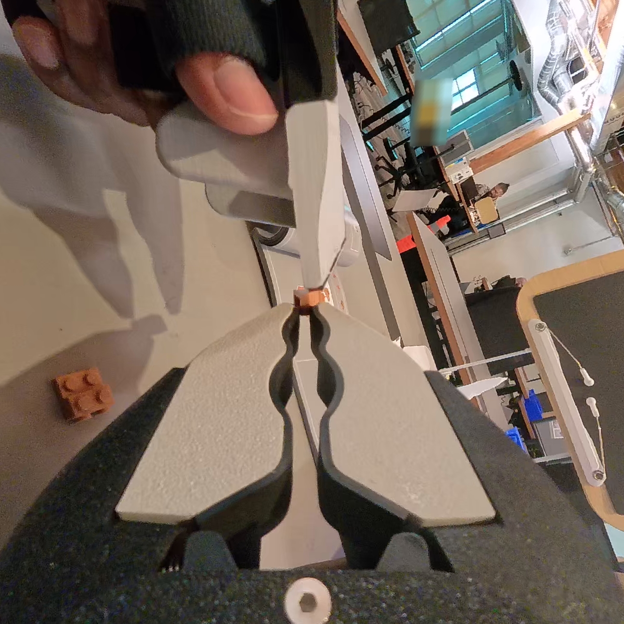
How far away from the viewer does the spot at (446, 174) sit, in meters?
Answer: 4.128m
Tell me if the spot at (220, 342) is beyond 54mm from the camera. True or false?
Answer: true
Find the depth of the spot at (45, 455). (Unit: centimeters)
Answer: 12.6cm
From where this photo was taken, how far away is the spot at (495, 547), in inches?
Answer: 2.3in
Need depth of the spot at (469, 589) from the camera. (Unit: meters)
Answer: 0.049m
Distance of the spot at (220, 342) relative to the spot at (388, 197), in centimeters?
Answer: 524.1cm
